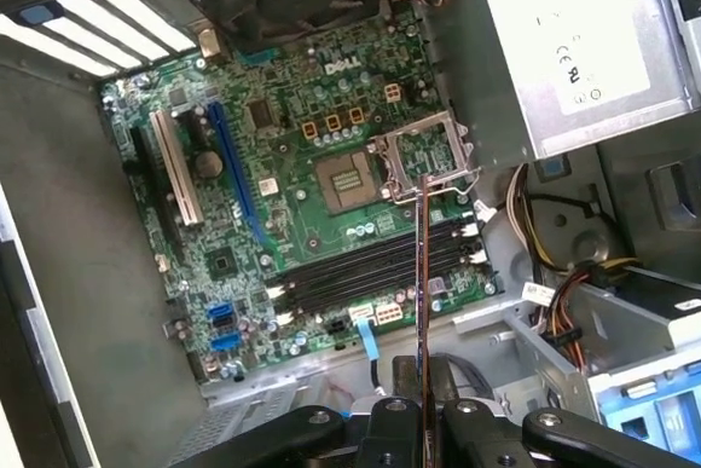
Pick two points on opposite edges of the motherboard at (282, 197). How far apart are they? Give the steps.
Actual size ≈ 24.9 cm
Edges: (148, 235), (467, 146)
Apparent size = √((467 - 148)² + (235 - 146)²) = 331 px
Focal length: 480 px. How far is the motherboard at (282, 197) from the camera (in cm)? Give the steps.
Depth = focal length · actual size / apparent size = 480 · 24.9 / 331 = 36.1 cm
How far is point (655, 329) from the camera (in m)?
0.237
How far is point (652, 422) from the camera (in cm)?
21.6
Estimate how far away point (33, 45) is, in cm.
28.3
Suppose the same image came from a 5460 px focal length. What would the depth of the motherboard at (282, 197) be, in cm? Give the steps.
Depth = focal length · actual size / apparent size = 5460 · 24.9 / 331 = 410.7 cm
